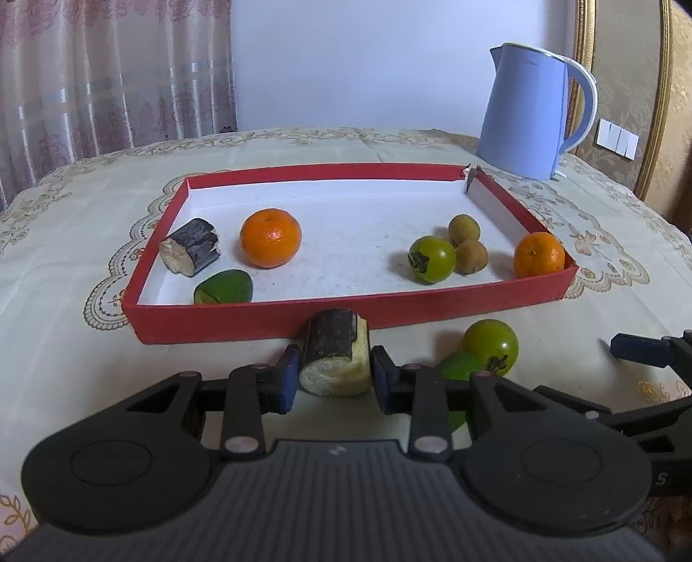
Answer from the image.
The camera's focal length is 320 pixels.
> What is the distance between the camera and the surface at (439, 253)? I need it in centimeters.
20.9 cm or so.
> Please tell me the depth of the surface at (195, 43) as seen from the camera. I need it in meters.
It's about 0.863 m away.
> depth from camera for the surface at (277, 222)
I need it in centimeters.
Approximately 21.7 cm.
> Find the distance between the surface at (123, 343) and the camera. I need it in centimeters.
Somewhere near 16.8 cm.
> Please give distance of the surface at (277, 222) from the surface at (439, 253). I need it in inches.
Just about 4.4 in.
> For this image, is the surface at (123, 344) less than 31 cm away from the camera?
Yes
